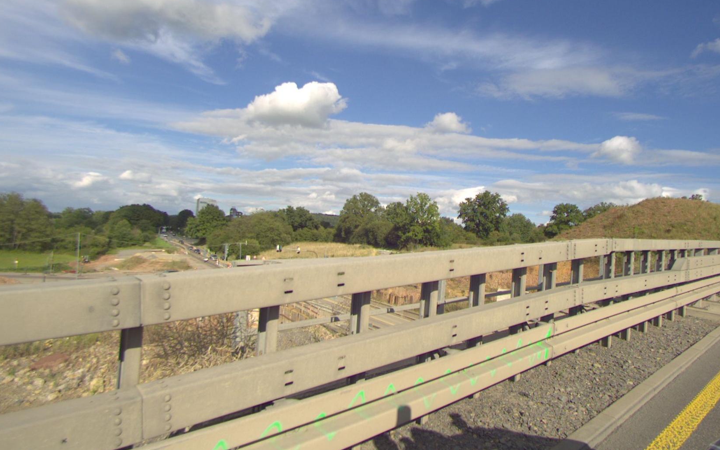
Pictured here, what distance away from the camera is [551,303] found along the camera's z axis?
51038 millimetres

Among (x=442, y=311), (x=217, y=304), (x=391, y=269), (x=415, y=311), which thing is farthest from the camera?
(x=391, y=269)

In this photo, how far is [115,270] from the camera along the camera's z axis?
80446mm

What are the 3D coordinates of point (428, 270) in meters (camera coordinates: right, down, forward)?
(11.70, 7.42, 73.22)

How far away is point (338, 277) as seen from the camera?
234 ft

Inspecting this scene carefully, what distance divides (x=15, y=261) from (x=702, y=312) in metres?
82.3

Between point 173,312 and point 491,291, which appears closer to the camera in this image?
point 491,291

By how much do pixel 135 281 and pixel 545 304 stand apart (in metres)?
55.0

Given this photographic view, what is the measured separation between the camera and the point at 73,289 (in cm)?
4998

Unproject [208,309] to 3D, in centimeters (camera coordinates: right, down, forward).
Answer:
(-1736, 930, 5038)

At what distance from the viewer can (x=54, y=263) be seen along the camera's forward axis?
231 ft

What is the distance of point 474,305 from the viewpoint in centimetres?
4338

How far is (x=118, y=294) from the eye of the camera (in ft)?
175

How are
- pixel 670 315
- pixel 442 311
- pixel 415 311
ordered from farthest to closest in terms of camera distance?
pixel 415 311 → pixel 442 311 → pixel 670 315

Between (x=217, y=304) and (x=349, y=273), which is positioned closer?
(x=217, y=304)

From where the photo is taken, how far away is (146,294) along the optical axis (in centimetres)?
5323

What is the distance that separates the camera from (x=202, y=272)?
7896cm

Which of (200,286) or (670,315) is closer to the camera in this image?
(670,315)

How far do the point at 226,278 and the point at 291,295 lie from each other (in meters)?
21.0

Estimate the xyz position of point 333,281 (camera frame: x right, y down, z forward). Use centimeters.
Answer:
(-426, 879, 7044)

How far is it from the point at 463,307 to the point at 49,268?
6344 centimetres

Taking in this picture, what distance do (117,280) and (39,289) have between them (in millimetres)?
11417

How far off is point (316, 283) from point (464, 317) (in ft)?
127
